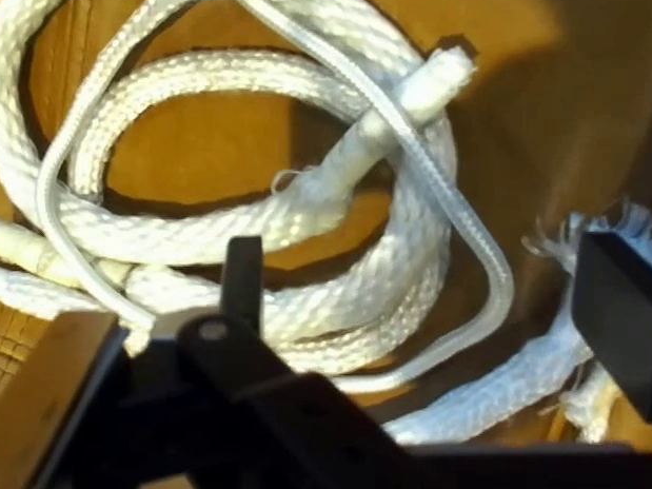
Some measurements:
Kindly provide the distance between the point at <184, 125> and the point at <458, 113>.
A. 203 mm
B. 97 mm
B.
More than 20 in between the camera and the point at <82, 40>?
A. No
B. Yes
A.
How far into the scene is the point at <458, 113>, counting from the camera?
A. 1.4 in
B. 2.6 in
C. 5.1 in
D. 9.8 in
D.
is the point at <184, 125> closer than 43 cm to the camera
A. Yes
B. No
A.
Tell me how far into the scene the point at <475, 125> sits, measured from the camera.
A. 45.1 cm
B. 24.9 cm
B.
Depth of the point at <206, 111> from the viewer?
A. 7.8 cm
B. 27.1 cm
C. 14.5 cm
B.
